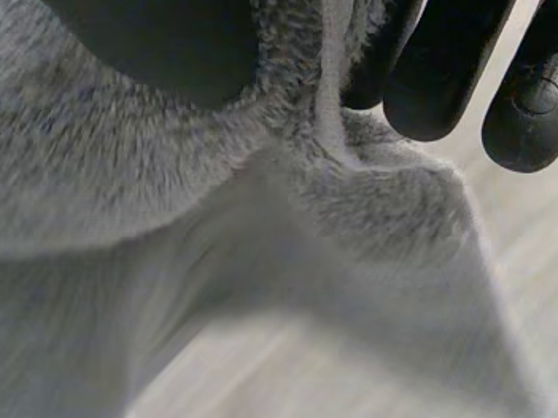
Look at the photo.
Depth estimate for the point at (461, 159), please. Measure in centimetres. around 62.1 cm
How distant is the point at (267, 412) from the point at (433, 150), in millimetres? around 304 mm
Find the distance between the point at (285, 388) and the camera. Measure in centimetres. around 61.5 cm
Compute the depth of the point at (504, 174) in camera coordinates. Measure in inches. around 23.7 in
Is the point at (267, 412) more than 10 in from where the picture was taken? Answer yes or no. yes
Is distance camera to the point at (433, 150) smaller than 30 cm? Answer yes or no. no
